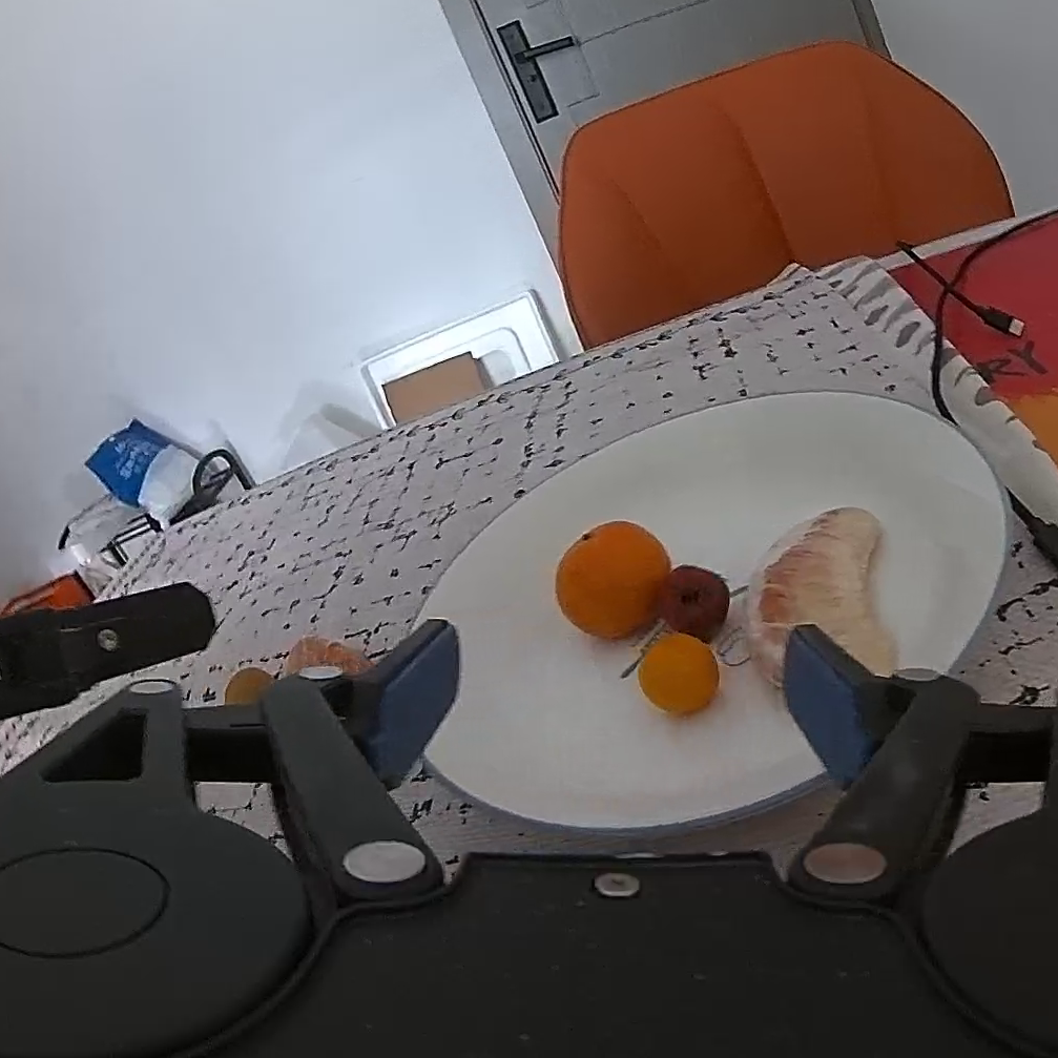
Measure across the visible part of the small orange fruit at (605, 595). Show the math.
Actual span ≈ 4.2 cm
Opposite edges: (592, 635), (629, 522)
Span in pixels = √((629 − 592)² + (635 − 522)²) = 119 px
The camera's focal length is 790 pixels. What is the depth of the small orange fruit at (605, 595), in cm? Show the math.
Distance from the camera = focal length × actual span ÷ span in pixels = 790 × 4.2 ÷ 119 = 27.9 cm
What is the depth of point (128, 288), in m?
1.757
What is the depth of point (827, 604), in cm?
23.2
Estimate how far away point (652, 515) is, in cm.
32.2
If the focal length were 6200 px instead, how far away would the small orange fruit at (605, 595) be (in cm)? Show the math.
Distance from the camera = focal length × actual span ÷ span in pixels = 6200 × 4.2 ÷ 119 = 218.8 cm
